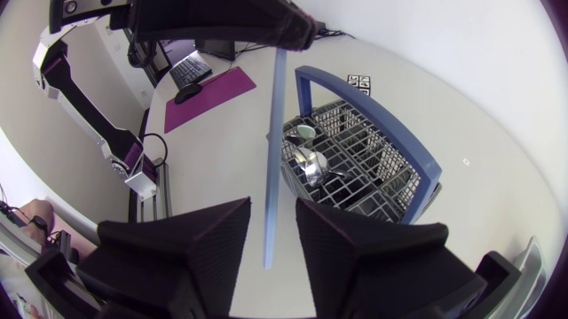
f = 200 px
Operator: Estimate depth: the spot at pixel (400,77). Use cm. Digits only.
Robot: 52.9
Operator: Estimate depth: the spot at pixel (301,102). Use cm. Digits only.
Robot: 28.8
Operator: Estimate depth: the spot at pixel (341,17). Use cm. Digits only.
Robot: 79.5
Operator: Estimate depth: the spot at pixel (216,195). Use cm. Digits only.
Robot: 39.8
